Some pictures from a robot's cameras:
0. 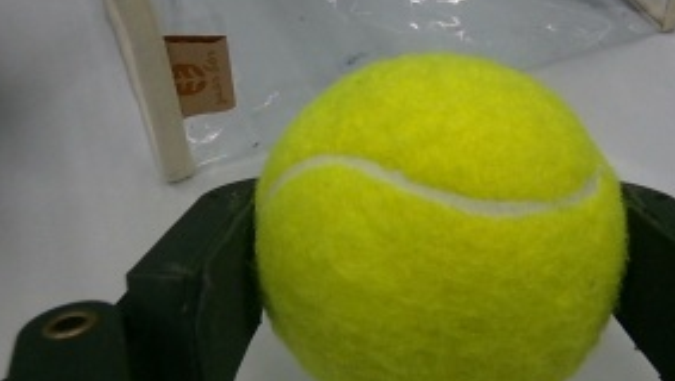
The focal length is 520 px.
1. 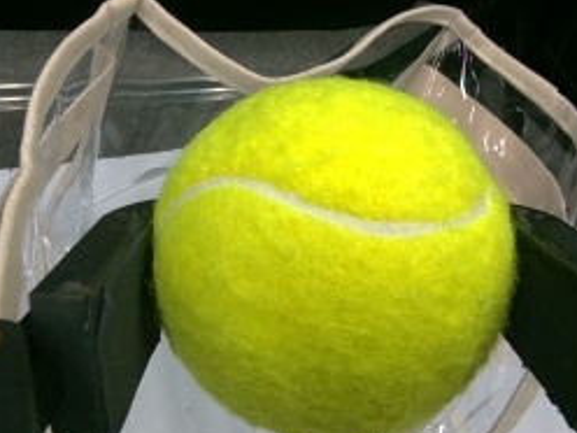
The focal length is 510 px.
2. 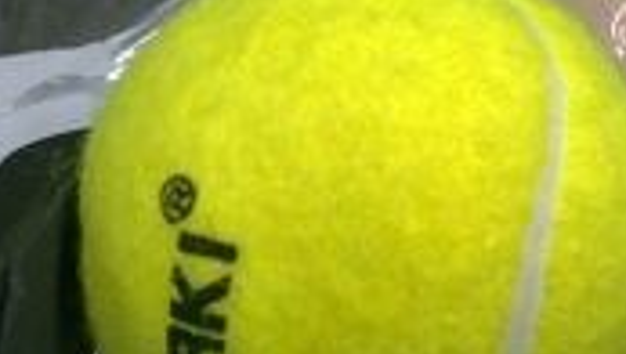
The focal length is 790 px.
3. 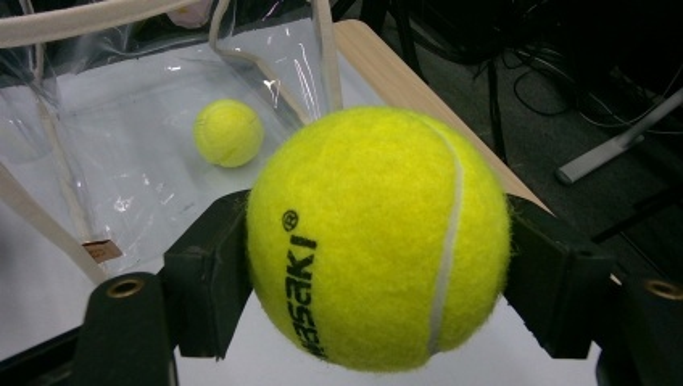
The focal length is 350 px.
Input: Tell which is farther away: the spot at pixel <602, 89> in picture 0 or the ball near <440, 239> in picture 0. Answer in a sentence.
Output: That's the spot at pixel <602, 89> in picture 0.
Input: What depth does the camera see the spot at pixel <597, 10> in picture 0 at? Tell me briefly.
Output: 25.3 centimetres, roughly.
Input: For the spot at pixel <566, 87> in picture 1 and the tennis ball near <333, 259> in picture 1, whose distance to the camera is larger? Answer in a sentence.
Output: The spot at pixel <566, 87> in picture 1 is the farther one.
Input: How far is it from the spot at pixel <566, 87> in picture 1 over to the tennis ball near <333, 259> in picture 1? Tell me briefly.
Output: Estimated: 167.6 centimetres.
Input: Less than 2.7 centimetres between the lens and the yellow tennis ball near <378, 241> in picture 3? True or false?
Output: False
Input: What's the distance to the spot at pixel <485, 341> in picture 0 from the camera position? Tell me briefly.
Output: About 6.9 centimetres.
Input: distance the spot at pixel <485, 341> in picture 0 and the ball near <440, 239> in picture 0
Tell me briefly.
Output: About 1.6 centimetres, straight-line.
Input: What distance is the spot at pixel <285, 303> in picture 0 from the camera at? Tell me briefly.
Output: Somewhere near 8.0 centimetres.
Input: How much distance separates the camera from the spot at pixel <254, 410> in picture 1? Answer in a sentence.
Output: It's roughly 7.8 centimetres from the lens.
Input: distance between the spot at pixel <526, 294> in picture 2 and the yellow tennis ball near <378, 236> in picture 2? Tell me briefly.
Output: About 1.4 centimetres, straight-line.
